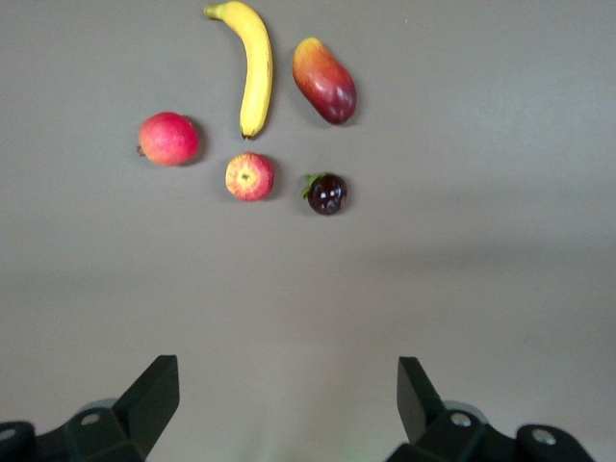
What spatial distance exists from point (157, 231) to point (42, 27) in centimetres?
34.0

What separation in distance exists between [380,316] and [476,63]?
0.408 metres

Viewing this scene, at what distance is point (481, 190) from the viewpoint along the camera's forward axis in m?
0.564

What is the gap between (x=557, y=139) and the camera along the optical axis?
0.544 metres

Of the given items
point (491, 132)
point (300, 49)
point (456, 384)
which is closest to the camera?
point (300, 49)

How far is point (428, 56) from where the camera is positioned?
532 mm

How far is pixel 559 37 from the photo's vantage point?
51.8 cm

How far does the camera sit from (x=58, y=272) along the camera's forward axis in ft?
2.058

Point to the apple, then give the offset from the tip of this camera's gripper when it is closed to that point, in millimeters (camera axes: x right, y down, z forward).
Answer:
[249, 177], offset (-74, -142, 352)

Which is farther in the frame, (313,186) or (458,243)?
(458,243)

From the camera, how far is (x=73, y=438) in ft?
0.317

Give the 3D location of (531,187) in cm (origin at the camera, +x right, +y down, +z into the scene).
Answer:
(33.2, -7.2, 55.7)

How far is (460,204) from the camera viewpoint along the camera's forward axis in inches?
22.45

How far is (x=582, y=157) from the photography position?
547 millimetres

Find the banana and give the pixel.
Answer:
[255,67]

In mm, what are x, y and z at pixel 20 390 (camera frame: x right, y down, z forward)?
(-531, 284, 677)

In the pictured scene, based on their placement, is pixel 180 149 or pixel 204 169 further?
pixel 204 169

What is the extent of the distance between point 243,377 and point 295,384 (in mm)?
92

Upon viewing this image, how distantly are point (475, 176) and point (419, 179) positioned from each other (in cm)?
8.5
